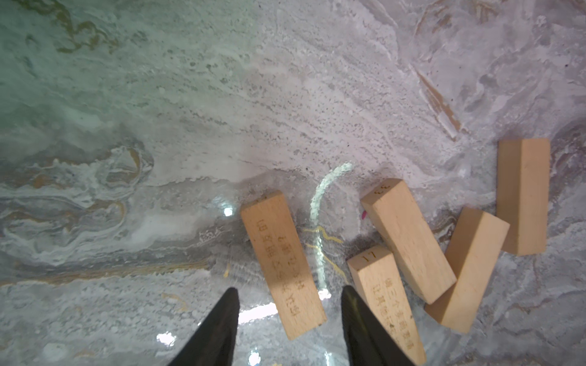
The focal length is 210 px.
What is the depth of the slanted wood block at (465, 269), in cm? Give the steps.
Physical size ≈ 7.4 cm
Opposite edges: (444, 326), (487, 213)
Size in pixels = √((487 − 444)² + (326 − 213)²) = 121 px
Distance = focal length × physical size / size in pixels = 210 × 7.4 / 121 = 12.8 cm
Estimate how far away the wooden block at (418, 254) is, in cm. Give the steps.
Physical size ≈ 7.8 cm
Opposite edges: (379, 186), (441, 294)
Size in pixels = √((441 − 379)² + (294 − 186)²) = 125 px
Distance = focal length × physical size / size in pixels = 210 × 7.8 / 125 = 13.1 cm
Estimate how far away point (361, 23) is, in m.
0.126
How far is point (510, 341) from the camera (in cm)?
16.3
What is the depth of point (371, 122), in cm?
13.1
